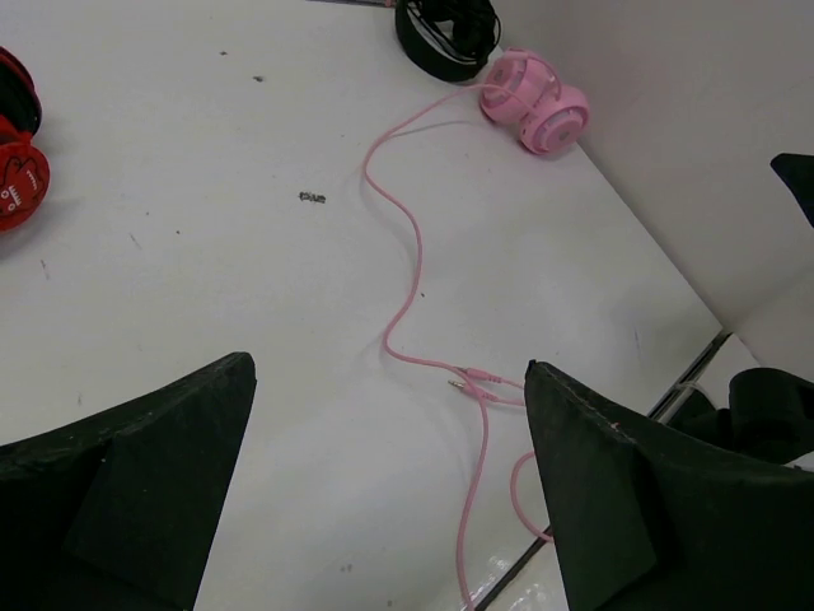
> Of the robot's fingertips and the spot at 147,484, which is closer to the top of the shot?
the robot's fingertips
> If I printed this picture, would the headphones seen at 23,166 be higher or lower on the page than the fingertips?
higher
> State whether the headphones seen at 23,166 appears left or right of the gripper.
left
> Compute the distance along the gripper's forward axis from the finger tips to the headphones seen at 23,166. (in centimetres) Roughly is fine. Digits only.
19
